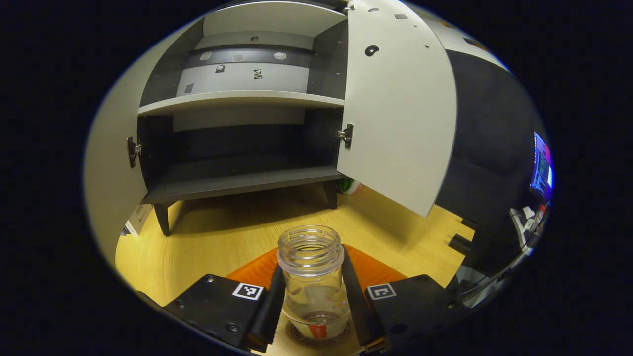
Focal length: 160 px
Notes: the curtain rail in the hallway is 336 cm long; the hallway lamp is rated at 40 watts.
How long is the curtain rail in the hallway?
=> 336 cm
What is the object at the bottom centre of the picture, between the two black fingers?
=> It is a clear, open jar or bottle with a threaded neck.
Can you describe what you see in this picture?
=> A gripper with black fingers is around a clear open container, in front of an open cabinet with white doors and dark shelves standing on a yellowish wood floor.
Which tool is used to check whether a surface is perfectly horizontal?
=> A spirit level
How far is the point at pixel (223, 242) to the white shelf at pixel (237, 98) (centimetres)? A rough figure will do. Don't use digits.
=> thirty-two centimetres
